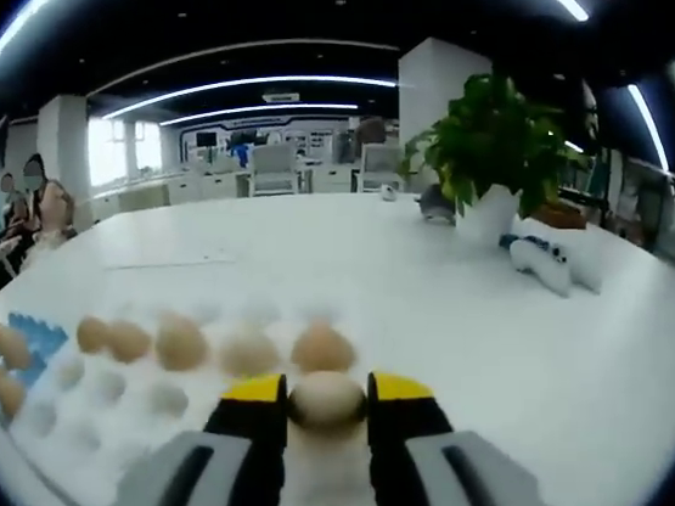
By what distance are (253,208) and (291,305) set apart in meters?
0.546

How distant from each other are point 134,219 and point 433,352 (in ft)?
3.192

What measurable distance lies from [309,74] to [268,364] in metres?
5.136

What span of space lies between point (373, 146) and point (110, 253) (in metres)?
2.511

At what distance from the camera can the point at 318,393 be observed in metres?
0.093

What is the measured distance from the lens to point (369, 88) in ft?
17.318

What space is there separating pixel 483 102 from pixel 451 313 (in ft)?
1.188

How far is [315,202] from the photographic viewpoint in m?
0.801

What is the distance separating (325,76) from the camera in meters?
4.011

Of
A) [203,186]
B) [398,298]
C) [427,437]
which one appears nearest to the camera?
[427,437]

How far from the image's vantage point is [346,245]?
452 millimetres

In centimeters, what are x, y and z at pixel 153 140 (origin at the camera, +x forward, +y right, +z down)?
(469.2, -454.6, -284.4)

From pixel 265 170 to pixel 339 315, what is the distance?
2327mm

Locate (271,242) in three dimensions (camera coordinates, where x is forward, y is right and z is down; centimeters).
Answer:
(46.5, -12.2, -1.9)

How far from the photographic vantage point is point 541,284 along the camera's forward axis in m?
0.309

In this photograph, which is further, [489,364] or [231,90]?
[231,90]

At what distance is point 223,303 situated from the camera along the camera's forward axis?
0.273 m

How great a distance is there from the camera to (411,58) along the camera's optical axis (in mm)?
2705

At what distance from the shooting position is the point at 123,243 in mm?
469

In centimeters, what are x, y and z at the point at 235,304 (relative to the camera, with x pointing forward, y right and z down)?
(27.4, -11.8, 6.0)

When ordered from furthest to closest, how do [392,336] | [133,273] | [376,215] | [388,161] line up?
[388,161]
[376,215]
[133,273]
[392,336]

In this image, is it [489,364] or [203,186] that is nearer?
[489,364]

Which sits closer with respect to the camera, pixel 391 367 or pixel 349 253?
pixel 391 367
